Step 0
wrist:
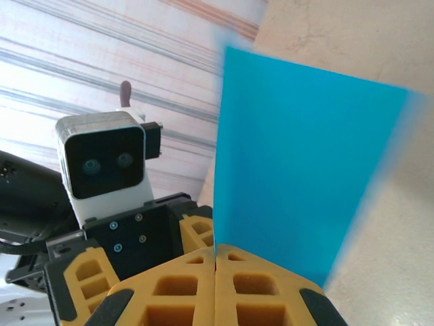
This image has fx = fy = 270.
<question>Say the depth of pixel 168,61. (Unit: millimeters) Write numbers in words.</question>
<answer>Five hundred ninety-five millimetres.</answer>
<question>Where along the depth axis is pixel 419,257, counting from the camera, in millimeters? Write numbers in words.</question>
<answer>Two hundred five millimetres.</answer>
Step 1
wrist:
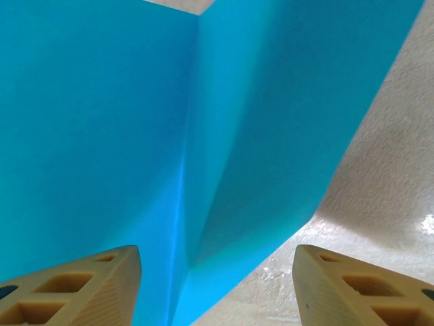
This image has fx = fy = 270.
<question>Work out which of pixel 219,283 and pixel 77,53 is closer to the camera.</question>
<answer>Pixel 77,53.</answer>
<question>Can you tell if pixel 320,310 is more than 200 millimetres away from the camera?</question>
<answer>No.</answer>
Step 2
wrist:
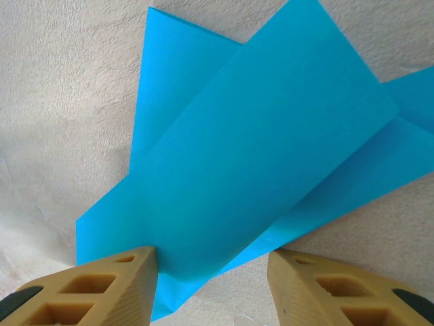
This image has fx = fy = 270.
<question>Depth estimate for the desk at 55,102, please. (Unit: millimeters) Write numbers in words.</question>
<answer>One hundred six millimetres.</answer>
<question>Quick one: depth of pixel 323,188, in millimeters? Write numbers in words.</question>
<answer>Sixty-five millimetres.</answer>
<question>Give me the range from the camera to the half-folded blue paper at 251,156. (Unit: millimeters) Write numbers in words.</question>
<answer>Sixty millimetres.</answer>
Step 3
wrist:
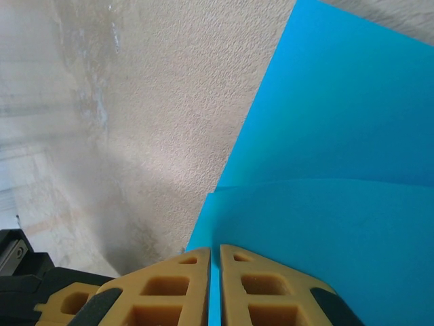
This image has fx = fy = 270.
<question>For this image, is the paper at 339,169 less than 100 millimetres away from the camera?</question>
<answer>Yes.</answer>
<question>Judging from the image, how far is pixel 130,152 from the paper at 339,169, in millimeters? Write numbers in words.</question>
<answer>Ninety-eight millimetres.</answer>
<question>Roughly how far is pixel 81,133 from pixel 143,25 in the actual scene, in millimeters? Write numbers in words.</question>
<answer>One hundred one millimetres.</answer>
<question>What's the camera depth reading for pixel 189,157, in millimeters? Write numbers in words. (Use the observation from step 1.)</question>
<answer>One hundred eight millimetres.</answer>
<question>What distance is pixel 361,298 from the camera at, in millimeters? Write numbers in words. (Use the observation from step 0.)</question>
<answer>Two hundred forty millimetres.</answer>
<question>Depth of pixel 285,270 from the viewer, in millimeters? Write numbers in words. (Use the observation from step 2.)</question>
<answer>Seventy-nine millimetres.</answer>
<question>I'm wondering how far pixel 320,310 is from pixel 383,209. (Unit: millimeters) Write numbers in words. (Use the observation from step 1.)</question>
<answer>Forty-three millimetres.</answer>
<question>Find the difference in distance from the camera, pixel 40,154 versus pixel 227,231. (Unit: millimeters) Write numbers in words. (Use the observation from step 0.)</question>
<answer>Five hundred thirteen millimetres.</answer>
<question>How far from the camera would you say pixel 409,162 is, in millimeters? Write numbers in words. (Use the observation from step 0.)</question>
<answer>Two hundred twenty-seven millimetres.</answer>
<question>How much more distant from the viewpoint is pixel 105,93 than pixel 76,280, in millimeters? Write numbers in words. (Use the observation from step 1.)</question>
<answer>Twenty-four millimetres.</answer>
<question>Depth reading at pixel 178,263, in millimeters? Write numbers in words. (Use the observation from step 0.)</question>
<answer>Seventy-seven millimetres.</answer>
